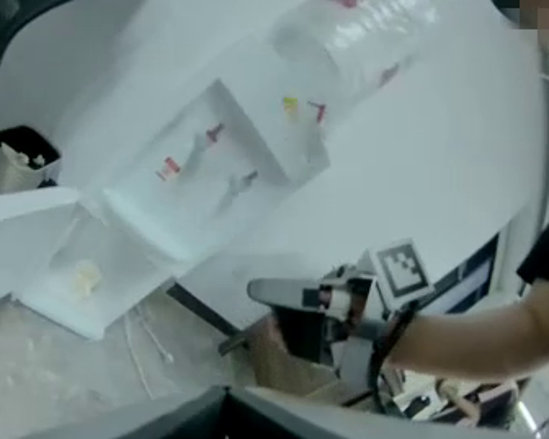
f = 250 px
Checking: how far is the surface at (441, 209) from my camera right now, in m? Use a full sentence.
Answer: The surface at (441, 209) has a depth from the camera of 1.350m.
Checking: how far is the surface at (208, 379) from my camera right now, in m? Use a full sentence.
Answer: The surface at (208, 379) has a depth from the camera of 0.887m.
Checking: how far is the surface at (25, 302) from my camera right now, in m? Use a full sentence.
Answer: The surface at (25, 302) has a depth from the camera of 0.402m.
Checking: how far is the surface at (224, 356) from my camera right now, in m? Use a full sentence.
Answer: The surface at (224, 356) has a depth from the camera of 1.114m.
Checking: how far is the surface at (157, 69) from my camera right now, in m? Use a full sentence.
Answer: The surface at (157, 69) has a depth from the camera of 0.697m.
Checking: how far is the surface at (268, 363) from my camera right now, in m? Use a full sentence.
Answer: The surface at (268, 363) has a depth from the camera of 0.947m.
